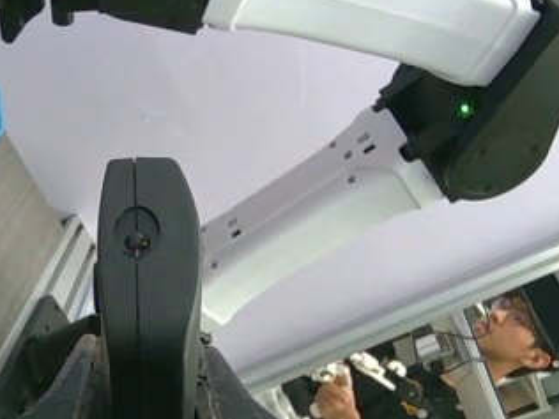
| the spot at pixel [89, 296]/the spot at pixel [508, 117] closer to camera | The spot at pixel [508, 117]. |
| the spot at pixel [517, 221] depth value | 87 centimetres. |
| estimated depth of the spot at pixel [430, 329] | 111 centimetres. |
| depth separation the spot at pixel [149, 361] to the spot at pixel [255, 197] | 41 centimetres. |
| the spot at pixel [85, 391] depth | 10 centimetres. |
